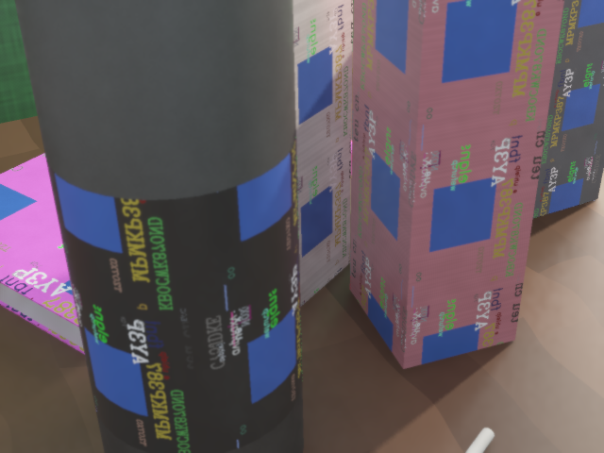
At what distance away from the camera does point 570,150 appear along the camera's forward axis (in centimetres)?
53.5

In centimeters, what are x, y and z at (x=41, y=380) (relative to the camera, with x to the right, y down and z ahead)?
(-12.9, 7.6, 43.4)

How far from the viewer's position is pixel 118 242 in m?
0.287

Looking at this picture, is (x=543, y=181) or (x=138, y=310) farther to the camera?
(x=543, y=181)

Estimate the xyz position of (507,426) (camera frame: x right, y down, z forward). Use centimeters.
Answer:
(9.4, 9.1, 40.3)

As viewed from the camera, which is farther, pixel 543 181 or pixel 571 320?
pixel 543 181

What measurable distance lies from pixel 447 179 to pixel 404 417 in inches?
4.45

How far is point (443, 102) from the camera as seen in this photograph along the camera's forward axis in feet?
1.186

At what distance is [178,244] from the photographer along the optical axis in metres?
0.285

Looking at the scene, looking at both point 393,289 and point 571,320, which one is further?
point 571,320

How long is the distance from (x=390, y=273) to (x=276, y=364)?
4.34 inches

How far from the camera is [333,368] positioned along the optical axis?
438mm

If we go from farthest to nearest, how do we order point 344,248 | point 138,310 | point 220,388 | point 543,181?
point 543,181 → point 344,248 → point 220,388 → point 138,310

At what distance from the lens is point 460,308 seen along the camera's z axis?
1.399ft

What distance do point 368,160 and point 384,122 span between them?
0.108ft

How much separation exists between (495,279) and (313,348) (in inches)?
3.88

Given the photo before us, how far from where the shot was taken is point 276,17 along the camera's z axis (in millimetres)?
269

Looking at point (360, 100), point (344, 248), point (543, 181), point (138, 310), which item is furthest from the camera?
point (543, 181)

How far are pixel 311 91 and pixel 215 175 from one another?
0.158 metres

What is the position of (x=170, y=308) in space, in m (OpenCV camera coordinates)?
(-0.045, 0.028, 0.298)

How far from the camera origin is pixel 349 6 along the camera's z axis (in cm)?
42.7

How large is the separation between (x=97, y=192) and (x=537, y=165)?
0.208m

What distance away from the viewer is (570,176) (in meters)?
0.546
